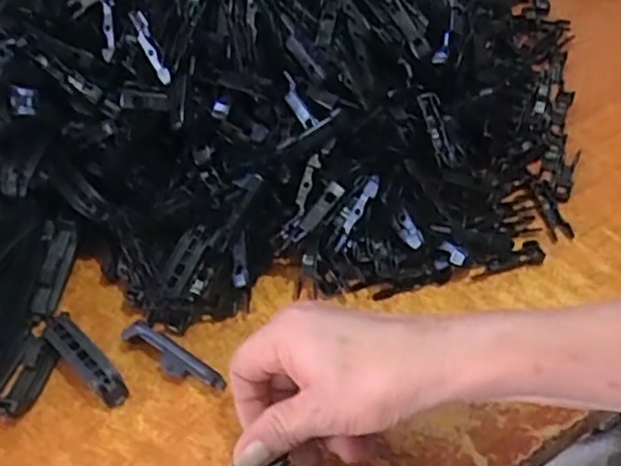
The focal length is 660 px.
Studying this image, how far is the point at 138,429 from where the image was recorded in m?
0.39

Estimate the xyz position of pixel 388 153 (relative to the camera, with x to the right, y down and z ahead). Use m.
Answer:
(0.055, -0.057, 0.468)

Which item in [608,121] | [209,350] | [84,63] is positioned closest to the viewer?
[209,350]

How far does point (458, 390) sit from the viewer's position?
30.4cm

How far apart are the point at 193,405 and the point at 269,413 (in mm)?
79

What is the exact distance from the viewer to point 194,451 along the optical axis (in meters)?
0.38

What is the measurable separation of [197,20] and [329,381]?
0.29 meters

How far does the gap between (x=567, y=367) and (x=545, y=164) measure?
0.25m

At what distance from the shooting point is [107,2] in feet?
1.50

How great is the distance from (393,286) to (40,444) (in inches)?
9.29

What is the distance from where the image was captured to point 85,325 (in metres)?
0.44

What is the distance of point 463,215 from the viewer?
1.505 feet

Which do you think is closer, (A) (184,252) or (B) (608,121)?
(A) (184,252)

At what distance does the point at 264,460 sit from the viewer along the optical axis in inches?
13.11

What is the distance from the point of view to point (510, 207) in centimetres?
48.1

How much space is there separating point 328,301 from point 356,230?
51 mm

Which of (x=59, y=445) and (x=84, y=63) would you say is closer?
(x=59, y=445)

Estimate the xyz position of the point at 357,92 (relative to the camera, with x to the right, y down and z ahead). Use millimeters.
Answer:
(33, -100, 468)

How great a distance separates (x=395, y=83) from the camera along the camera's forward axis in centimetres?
48.4

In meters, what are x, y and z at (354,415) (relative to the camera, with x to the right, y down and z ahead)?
(0.021, 0.087, 0.313)

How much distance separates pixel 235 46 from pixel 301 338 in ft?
0.76

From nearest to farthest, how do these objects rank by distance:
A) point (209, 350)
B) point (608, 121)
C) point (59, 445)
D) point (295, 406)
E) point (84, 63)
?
1. point (295, 406)
2. point (59, 445)
3. point (209, 350)
4. point (84, 63)
5. point (608, 121)
